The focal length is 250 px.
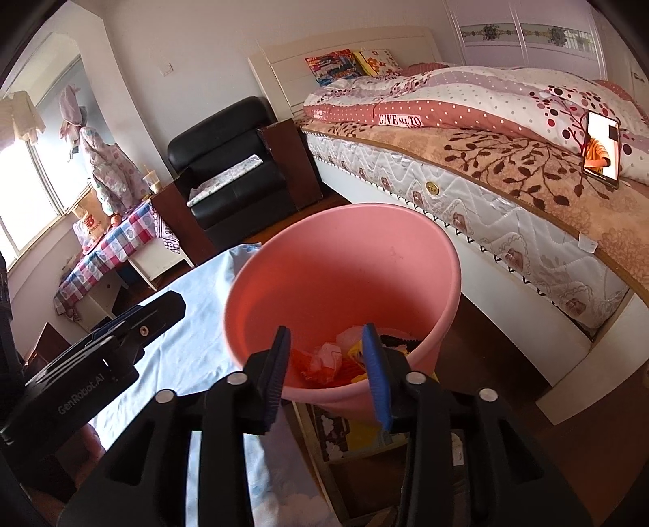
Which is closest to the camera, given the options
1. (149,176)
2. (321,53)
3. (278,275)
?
(278,275)

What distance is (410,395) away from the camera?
71 millimetres

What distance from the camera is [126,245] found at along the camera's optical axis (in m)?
1.18

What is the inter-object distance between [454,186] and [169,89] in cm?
207.2

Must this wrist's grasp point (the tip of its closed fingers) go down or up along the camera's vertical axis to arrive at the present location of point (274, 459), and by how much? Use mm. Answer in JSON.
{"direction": "down", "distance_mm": 105}

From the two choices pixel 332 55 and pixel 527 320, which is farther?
pixel 332 55

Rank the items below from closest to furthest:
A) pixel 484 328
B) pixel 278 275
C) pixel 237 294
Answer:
pixel 237 294, pixel 278 275, pixel 484 328

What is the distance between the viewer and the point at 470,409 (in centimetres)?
6.2

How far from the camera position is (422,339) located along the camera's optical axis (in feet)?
1.15

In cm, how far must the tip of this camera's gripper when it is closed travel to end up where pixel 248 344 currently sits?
12.4

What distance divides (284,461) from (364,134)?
2.592 feet

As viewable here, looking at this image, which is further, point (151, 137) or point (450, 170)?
point (151, 137)

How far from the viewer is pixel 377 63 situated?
1449mm

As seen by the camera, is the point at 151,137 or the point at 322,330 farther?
the point at 151,137

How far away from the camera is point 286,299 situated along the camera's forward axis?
311 millimetres

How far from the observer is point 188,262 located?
1440 millimetres

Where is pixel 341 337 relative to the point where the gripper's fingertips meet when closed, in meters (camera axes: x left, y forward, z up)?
(-0.024, 0.252, -0.073)

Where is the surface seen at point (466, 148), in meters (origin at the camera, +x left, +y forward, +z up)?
(-0.270, 0.385, 0.228)

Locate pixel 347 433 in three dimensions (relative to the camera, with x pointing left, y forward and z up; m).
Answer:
(-0.032, 0.312, -0.248)

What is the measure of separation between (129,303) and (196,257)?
81.8 centimetres

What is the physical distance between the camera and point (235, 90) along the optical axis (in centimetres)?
147.3

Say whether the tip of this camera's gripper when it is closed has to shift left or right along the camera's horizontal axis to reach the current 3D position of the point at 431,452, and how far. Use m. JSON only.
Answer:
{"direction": "right", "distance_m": 0.026}

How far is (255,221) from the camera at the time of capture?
138.7 cm

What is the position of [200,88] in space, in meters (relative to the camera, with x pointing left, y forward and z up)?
(0.959, 1.369, 1.374)

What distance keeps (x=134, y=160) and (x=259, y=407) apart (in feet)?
7.07

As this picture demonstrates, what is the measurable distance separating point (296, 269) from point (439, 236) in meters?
0.18

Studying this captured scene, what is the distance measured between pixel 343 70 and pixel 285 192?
1.10 metres
